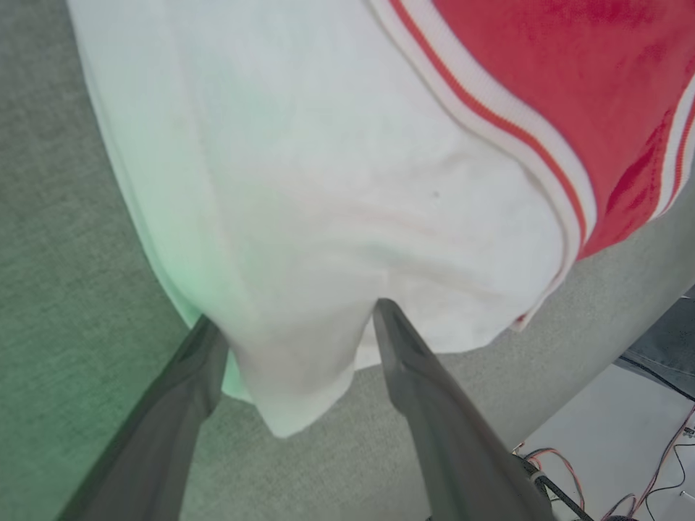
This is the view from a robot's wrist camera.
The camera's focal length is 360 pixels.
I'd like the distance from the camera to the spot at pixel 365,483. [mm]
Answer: From the lens, the spot at pixel 365,483 is about 153 millimeters away.
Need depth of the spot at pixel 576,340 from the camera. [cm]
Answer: Relative to the camera, the spot at pixel 576,340 sits at a depth of 20.5 centimeters.
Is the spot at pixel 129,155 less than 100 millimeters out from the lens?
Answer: yes
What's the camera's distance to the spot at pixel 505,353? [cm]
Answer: From the lens, the spot at pixel 505,353 is about 17.0 centimeters away.
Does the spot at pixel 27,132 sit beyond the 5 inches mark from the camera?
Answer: no
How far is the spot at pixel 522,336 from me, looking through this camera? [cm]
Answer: The range from the camera to the spot at pixel 522,336 is 17.3 centimeters.
